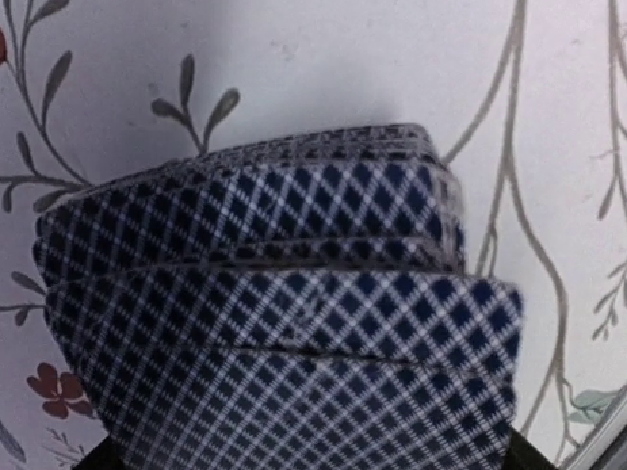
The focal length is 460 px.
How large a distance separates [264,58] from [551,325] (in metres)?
0.07

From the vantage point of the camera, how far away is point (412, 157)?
0.174 ft

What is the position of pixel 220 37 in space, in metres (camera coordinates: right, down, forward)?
(-0.014, -0.030, 0.065)

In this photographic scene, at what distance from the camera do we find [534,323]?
8.5 centimetres

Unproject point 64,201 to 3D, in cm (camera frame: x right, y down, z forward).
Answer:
(-4.7, -0.6, 7.8)

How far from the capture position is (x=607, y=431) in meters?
0.10

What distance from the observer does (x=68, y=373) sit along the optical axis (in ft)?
0.32

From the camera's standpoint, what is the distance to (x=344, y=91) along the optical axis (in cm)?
6.8

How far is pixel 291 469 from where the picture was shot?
6.2 centimetres

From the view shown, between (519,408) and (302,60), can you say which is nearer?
(302,60)

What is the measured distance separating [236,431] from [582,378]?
7.9 centimetres

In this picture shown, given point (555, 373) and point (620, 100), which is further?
point (555, 373)

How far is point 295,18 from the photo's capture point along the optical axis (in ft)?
0.21

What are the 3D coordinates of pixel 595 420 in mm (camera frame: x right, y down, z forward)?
(72, 49, 97)

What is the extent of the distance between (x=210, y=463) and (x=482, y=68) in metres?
0.07

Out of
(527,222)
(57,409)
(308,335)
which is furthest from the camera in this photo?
(57,409)

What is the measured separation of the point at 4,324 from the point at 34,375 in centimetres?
1.6

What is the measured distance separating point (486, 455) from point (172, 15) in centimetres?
8.1

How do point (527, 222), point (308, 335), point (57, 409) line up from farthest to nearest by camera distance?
point (57, 409), point (527, 222), point (308, 335)

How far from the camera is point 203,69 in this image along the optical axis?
2.65 inches

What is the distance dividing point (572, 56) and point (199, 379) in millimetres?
75

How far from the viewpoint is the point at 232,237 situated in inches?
2.28

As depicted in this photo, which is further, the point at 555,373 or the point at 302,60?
the point at 555,373
